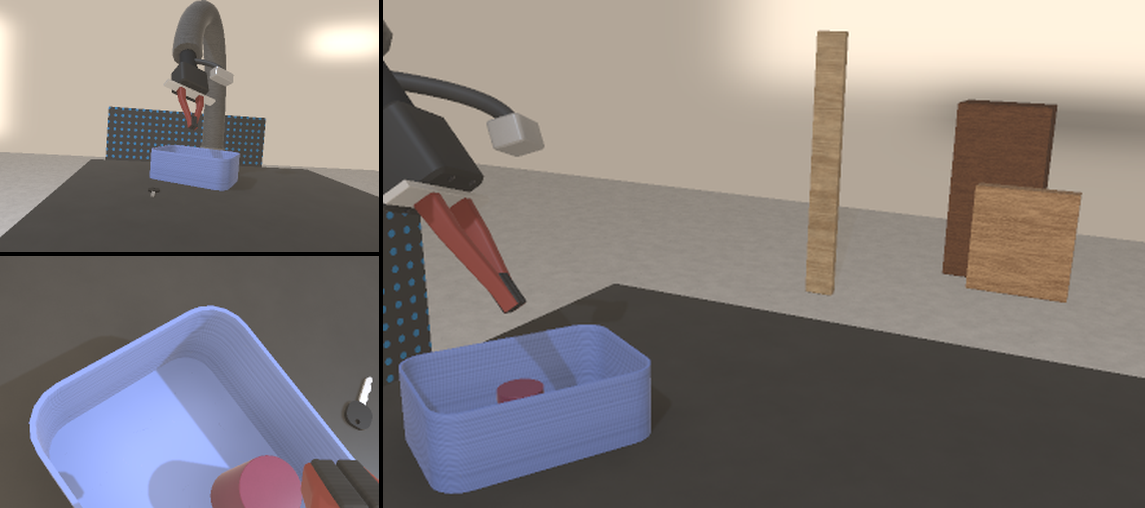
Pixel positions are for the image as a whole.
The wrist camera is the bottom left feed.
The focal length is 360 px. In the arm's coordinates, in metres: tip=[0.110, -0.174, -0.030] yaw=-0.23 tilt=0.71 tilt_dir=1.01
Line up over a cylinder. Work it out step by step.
Cylinder: pixel (258, 493)
Where the gripper would land if it went straight down: (254, 496)
Offset right in the image ≈ 0.002 m
Offset up in the image ≈ 0.003 m
Image right, in the arm's axes = (cos(yaw), sin(yaw)) = (cos(-0.23), sin(-0.23)) = (0.974, -0.228)
Image up, in the arm's axes = (-sin(yaw), cos(yaw)) = (0.228, 0.974)
Move = offset right * image right + offset up * image up = 0.002 * (0.974, -0.228) + 0.003 * (0.228, 0.974) = (0.003, 0.002) m
Target = tip + move = (0.110, -0.174) + (0.003, 0.002) = (0.113, -0.172) m
Distance to move = sqrt(0.003^2 + 0.002^2) = 0.004 m
Lined up to begin with (within 0.02 m)? 0.004 < 0.02, so yes
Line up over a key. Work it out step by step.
Key: pixel (360, 408)
Where the gripper would land if it went straight down: (254, 496)
Offset right in the image ≈ 0.107 m
Offset up in the image ≈ 0.071 m
Image right, in the arm's axes = (cos(yaw), sin(yaw)) = (cos(-0.23), sin(-0.23)) = (0.974, -0.228)
Image up, in the arm's axes = (-sin(yaw), cos(yaw)) = (0.228, 0.974)
Move = offset right * image right + offset up * image up = 0.107 * (0.974, -0.228) + 0.071 * (0.228, 0.974) = (0.120, 0.045) m
Target = tip + move = (0.110, -0.174) + (0.120, 0.045) = (0.230, -0.129) m
Distance to move = sqrt(0.120^2 + 0.045^2) = 0.128 m
Lined up to begin with (within 0.02 m)? 0.128 >= 0.02, so no
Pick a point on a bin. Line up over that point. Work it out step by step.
Bin: pixel (163, 472)
Where the gripper would land if it went straight down: (254, 496)
Offset right in the image ≈ -0.036 m
Offset up in the image ≈ 0.016 m
Image right, in the arm's axes = (cos(yaw), sin(yaw)) = (cos(-0.23), sin(-0.23)) = (0.974, -0.228)
Image up, in the arm's axes = (-sin(yaw), cos(yaw)) = (0.228, 0.974)
Move = offset right * image right + offset up * image up = -0.036 * (0.974, -0.228) + 0.016 * (0.228, 0.974) = (-0.031, 0.024) m
Target = tip + move = (0.110, -0.174) + (-0.031, 0.024) = (0.079, -0.150) m
Distance to move = sqrt((-0.031)^2 + 0.024^2) = 0.039 m
Lined up to begin with (within 0.02 m)? 0.039 >= 0.02, so no
